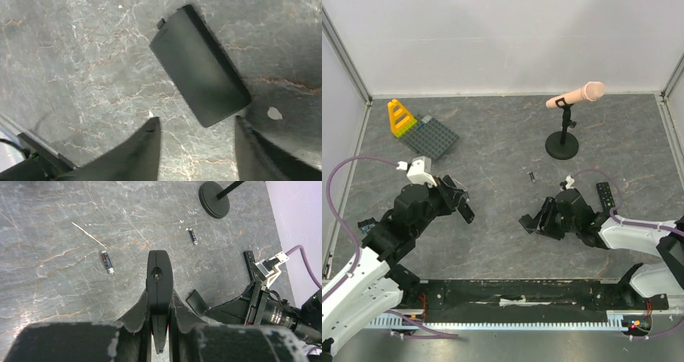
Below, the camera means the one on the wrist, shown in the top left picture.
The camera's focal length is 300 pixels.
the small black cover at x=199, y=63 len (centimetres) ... 5.8
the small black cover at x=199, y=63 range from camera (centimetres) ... 14.8
